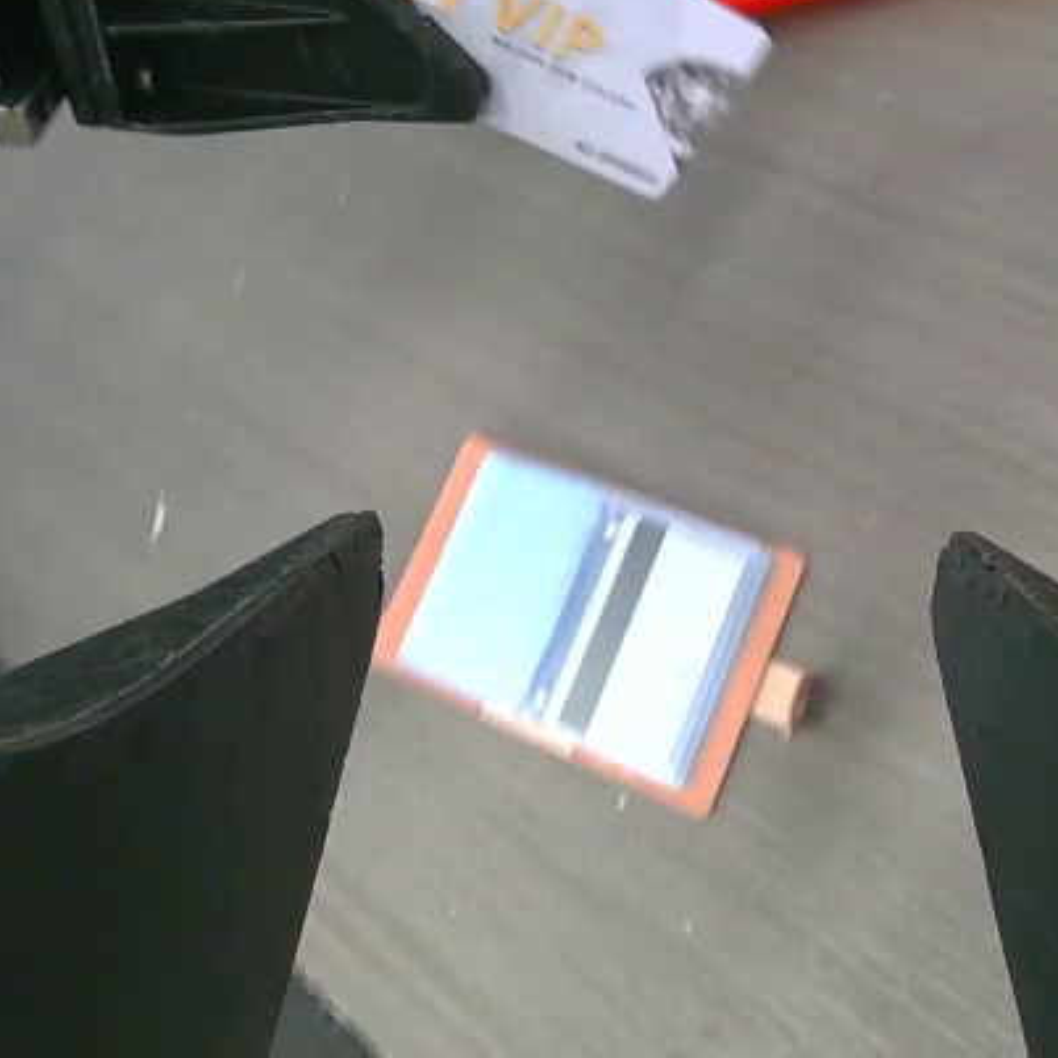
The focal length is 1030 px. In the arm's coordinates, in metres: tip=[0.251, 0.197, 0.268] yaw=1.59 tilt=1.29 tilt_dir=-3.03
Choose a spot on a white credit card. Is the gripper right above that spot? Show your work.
White credit card: at (617, 64)
Spot straight below the gripper: (867, 739)
Gap right in the picture ≈ -0.023 m
Gap up in the picture ≈ 0.132 m
Picture right, in the arm's axes = (cos(yaw), sin(yaw)) = (cos(1.59), sin(1.59)) = (-0.019, 1.000)
Picture up, in the arm's axes = (-sin(yaw), cos(yaw)) = (-1.000, -0.019)
Move = gap right × picture right + gap up × picture up = -0.023 × (-0.019, 1.000) + 0.132 × (-1.000, -0.019) = (-0.132, -0.026) m
Target = tip + move = (0.251, 0.197) + (-0.132, -0.026) = (0.119, 0.171) m
Distance to move = √((-0.132)² + (-0.026)²) = 0.135 m
Lined up (within 0.02 m)? 0.135 ≥ 0.02, so no
